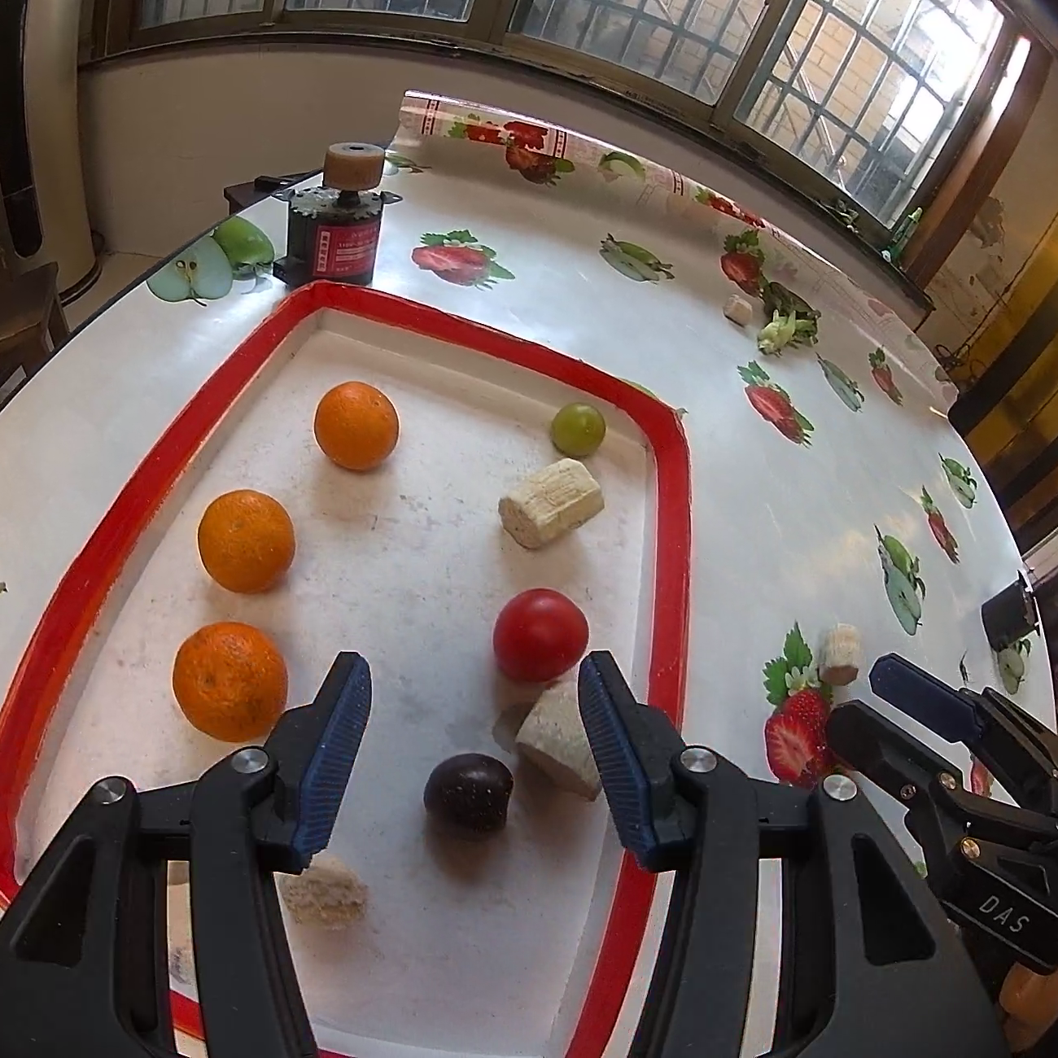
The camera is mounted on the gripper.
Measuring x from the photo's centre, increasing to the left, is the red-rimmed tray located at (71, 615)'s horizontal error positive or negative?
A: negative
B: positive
B
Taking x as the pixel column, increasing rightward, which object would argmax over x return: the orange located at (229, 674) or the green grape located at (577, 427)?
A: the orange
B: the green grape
B
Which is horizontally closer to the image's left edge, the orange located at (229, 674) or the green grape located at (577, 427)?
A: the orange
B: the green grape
A
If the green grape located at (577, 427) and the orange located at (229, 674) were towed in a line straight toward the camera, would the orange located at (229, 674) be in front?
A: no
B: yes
B
